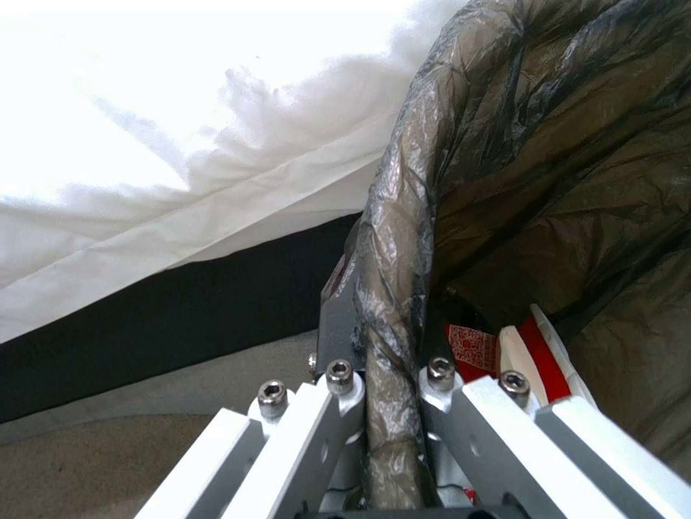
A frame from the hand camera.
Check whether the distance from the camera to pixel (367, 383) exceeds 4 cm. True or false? True.
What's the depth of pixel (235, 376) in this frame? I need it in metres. The camera is 0.538 m from pixel (235, 376).
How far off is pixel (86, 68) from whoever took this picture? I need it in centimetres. 23.5 cm.
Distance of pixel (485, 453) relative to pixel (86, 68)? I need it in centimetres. The distance is about 28.9 cm.
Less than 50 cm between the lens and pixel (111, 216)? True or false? True.
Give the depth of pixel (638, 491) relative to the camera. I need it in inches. Estimated at 2.5 in.
